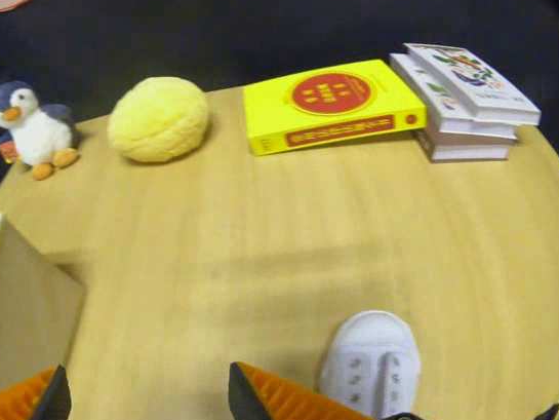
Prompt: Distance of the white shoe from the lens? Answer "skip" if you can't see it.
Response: Roughly 25.2cm.

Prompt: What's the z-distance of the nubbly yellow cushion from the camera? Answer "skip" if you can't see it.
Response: Roughly 43.8cm.

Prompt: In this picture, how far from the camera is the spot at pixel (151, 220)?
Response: Roughly 42.6cm.

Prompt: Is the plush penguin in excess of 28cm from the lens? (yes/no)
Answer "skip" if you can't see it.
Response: Yes.

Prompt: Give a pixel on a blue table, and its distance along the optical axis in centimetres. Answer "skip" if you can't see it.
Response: skip

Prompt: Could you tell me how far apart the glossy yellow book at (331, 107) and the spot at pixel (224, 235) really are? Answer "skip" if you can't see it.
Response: Roughly 26.0cm.

